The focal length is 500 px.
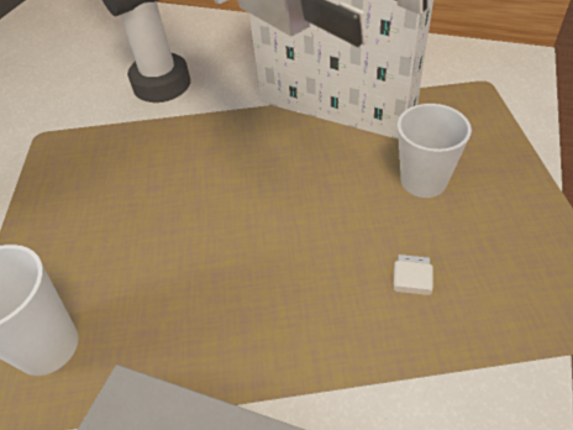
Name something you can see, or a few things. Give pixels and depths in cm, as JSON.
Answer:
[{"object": "cup", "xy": [435, 134], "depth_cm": 56.5}, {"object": "plug", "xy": [413, 274], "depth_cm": 49.5}]

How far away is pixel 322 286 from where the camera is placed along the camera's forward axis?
508 millimetres

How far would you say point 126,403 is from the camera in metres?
0.409

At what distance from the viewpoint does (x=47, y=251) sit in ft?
1.843

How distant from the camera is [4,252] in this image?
0.432m

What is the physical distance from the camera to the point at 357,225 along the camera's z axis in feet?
1.810

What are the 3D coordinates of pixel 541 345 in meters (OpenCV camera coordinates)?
(0.230, 0.117, 0.451)

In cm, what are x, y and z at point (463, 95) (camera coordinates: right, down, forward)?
(24.6, -16.5, 67.9)

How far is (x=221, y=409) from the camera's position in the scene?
1.311ft

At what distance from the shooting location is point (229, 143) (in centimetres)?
65.0

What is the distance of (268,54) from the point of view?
0.629m
